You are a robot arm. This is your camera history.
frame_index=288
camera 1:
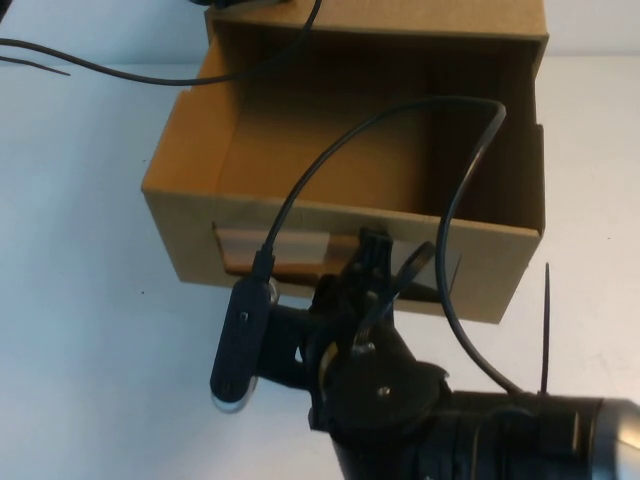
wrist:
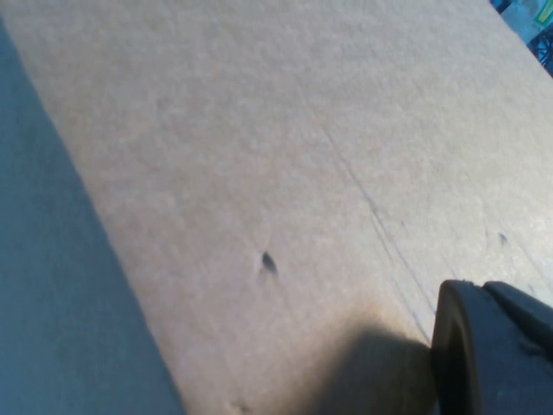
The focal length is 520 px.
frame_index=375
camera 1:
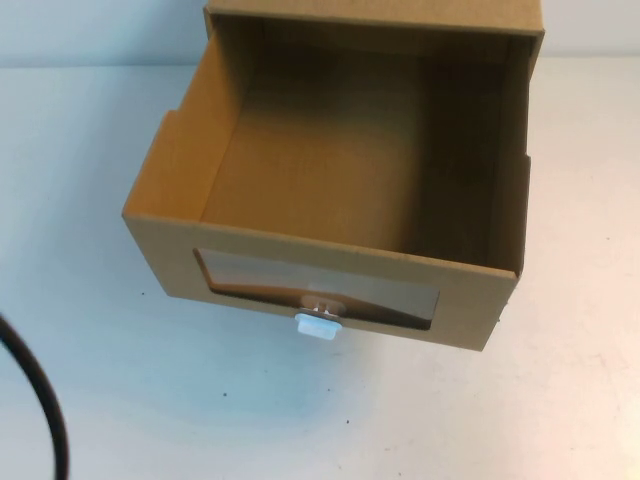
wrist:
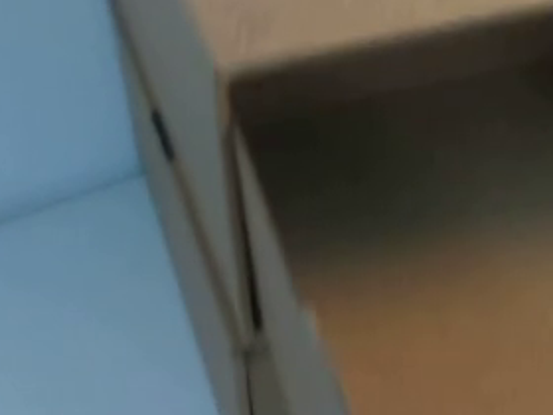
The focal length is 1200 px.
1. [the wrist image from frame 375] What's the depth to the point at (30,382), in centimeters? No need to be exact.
Close to 71 cm.
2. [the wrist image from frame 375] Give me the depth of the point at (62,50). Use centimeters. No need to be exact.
76 cm from the camera.
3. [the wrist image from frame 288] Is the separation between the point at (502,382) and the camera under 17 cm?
yes
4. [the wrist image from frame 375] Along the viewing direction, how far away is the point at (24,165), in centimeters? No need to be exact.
Roughly 80 cm from the viewpoint.
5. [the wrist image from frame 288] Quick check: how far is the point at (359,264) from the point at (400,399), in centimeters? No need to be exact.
I get 3 cm.
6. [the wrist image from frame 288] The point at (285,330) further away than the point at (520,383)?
yes
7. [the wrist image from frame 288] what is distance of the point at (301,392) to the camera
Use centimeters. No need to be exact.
Looks like 10 cm.
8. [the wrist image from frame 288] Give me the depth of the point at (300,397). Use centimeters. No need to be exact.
About 10 cm.
